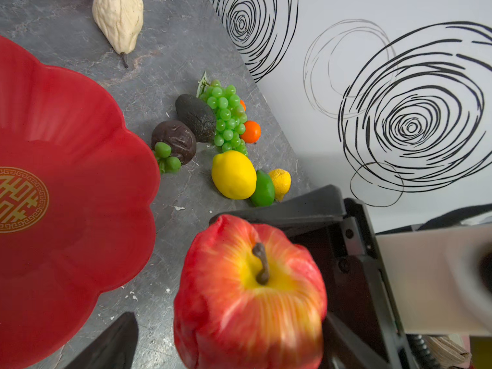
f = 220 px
Question: Suppose a straight sweep across the picture passes the beige pear and then the red apple. Does it end on the left or right side?
Answer: right

Question: With y pointing up, when moving the mouse from the beige pear to the red apple, is the vertical offset positive or negative?
Answer: negative

Question: With left and right reversed by mistake, which of the red apple or the beige pear would be picked as 'the one on the right'?
Answer: the beige pear

Question: Which half of the picture (right or left) would you mask so that the red scalloped fruit bowl at x=38, y=176 stays visible?
Answer: right

Question: Reading the picture downward from its upper edge, which comes last, the red apple or the beige pear?
Answer: the red apple

Question: Should a centred tool travel towards or away from the left side of the frame to grab the red scalloped fruit bowl at x=38, y=176?
Answer: towards

